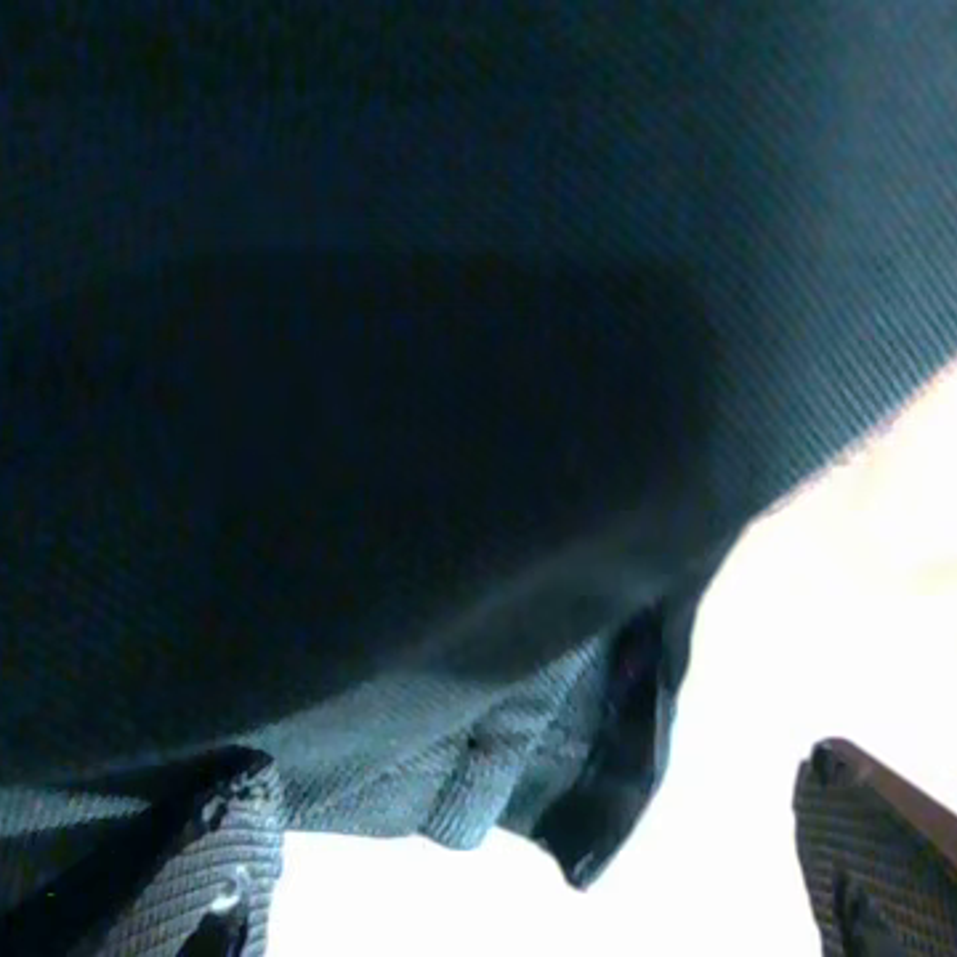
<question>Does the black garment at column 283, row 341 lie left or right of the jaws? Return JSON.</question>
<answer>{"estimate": "left"}</answer>
